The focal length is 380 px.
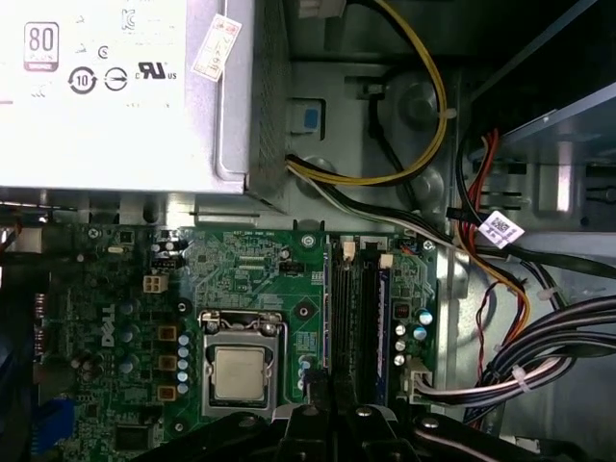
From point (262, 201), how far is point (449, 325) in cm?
16.5

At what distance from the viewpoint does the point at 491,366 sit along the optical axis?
0.593 feet

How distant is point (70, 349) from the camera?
0.772 ft

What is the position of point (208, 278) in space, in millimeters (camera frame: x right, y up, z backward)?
(-60, -27, -234)

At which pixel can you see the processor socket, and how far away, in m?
[239,373], 0.228 m

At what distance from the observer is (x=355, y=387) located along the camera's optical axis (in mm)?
229

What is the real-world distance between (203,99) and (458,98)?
0.632 feet

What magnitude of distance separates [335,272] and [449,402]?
0.295 ft

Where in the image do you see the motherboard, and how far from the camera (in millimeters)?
(242, 265), 234 millimeters

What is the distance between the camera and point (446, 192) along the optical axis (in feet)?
0.780

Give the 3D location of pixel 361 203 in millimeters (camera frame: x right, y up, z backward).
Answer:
(33, 19, -231)

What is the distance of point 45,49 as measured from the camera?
3.60 inches

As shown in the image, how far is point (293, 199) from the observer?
0.242 m

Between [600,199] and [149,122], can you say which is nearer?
[149,122]

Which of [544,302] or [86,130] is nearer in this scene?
[86,130]

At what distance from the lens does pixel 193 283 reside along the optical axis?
234 mm

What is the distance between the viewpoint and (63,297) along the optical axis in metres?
0.235

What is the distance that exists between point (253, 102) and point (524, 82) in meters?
0.146

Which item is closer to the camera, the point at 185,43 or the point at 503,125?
the point at 185,43
